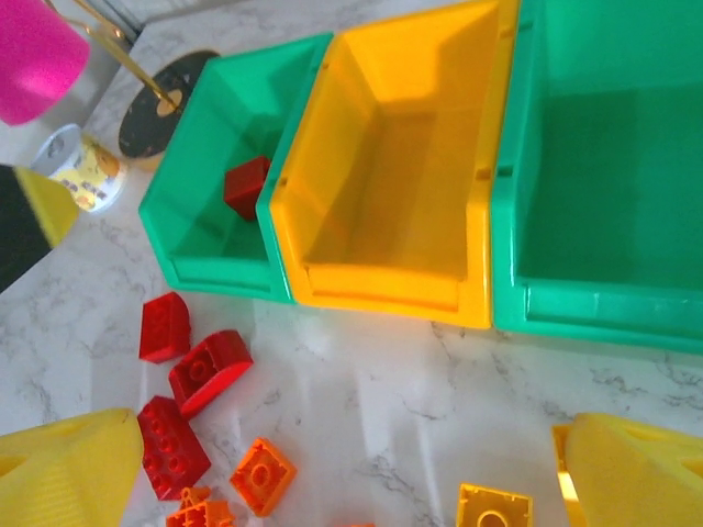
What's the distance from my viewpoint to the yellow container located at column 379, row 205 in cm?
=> 30.9 cm.
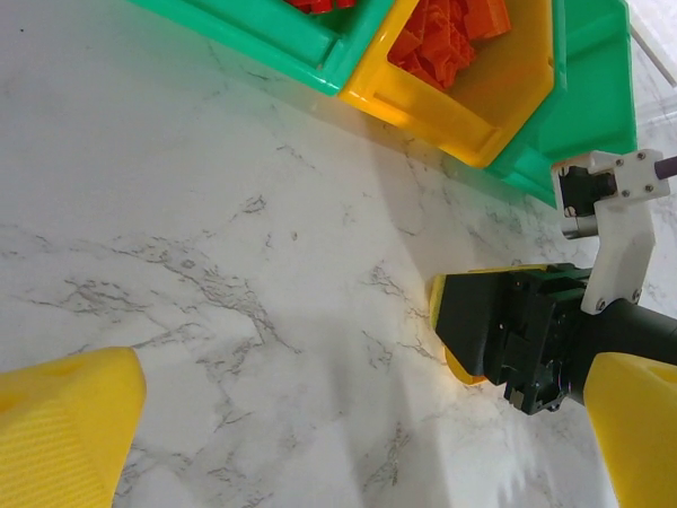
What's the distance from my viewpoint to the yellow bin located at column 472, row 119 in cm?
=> 26.9 cm.
